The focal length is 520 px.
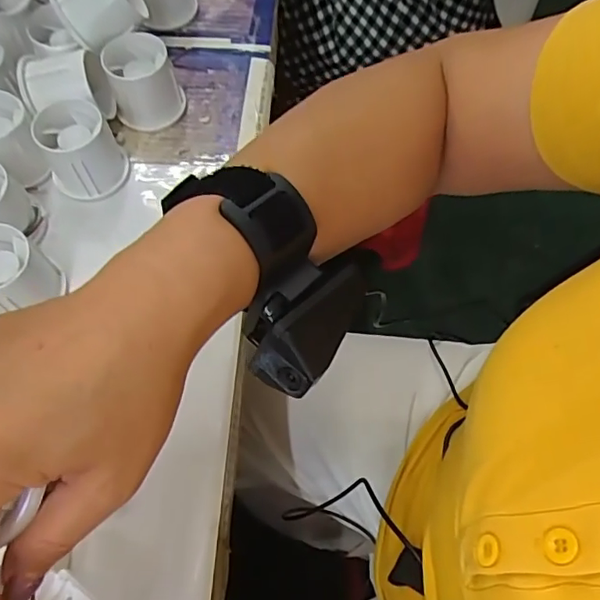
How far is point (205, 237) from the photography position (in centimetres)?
19.7

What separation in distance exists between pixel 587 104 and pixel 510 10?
25.04 inches

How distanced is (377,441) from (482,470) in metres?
0.253

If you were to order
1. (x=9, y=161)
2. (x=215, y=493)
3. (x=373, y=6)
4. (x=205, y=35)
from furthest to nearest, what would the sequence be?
(x=373, y=6), (x=205, y=35), (x=9, y=161), (x=215, y=493)

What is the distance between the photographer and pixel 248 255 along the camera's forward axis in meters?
0.203

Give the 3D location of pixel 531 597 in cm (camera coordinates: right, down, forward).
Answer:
(8.7, 11.1, 18.7)

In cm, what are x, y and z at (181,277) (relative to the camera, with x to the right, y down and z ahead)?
(-4.2, -0.7, 18.6)

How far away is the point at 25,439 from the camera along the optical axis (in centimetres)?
15.7

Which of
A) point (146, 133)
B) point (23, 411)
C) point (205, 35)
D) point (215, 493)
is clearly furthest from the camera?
point (205, 35)

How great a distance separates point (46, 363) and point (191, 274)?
0.056 metres

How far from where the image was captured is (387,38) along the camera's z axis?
731 mm

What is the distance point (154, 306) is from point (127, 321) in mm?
10

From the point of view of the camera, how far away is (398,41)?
734mm

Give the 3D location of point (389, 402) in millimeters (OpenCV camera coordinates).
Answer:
(83, 96, 482)

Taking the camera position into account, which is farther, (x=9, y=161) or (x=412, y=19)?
(x=412, y=19)

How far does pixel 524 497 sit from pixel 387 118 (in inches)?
7.08

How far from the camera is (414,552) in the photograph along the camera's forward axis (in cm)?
32.4

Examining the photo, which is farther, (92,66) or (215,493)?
(92,66)

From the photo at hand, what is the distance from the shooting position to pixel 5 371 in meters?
0.168

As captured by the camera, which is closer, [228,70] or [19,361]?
[19,361]

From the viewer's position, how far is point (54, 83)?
0.407 m

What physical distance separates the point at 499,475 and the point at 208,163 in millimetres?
331

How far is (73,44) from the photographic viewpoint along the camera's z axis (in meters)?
0.421
